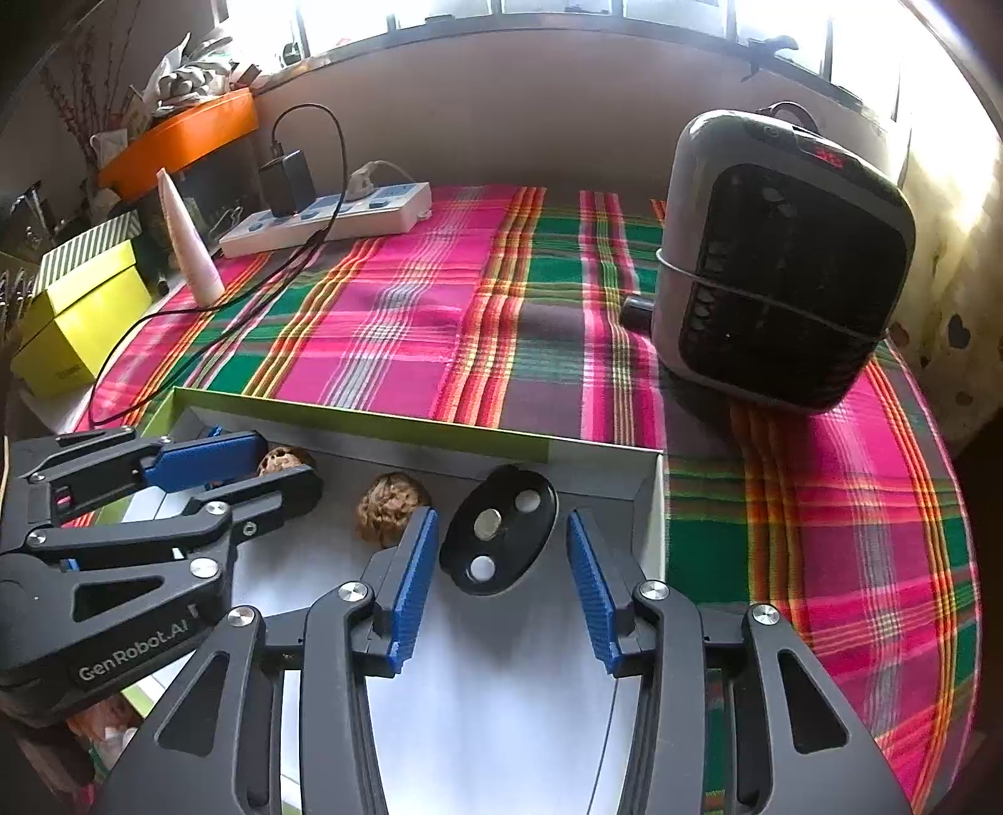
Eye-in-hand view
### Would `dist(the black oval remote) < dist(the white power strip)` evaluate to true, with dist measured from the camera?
Yes

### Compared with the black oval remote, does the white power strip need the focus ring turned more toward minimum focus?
No

